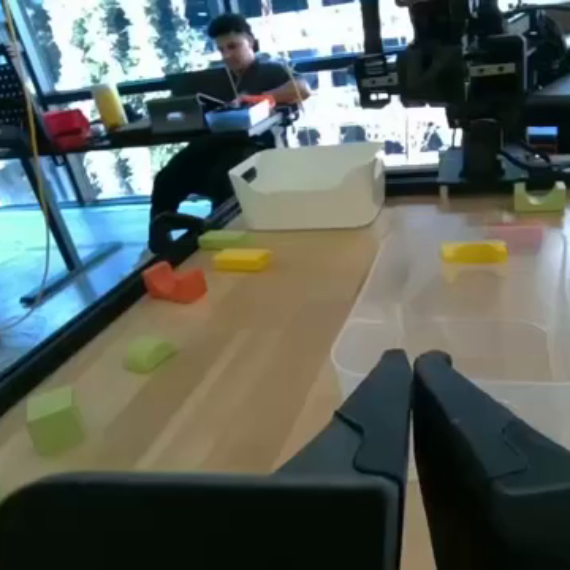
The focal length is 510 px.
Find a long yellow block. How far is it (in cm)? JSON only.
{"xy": [235, 260], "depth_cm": 59.9}
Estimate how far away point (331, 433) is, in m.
0.070
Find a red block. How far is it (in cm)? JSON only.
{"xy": [171, 285], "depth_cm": 54.2}
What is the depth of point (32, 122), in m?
2.069
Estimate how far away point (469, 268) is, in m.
0.535
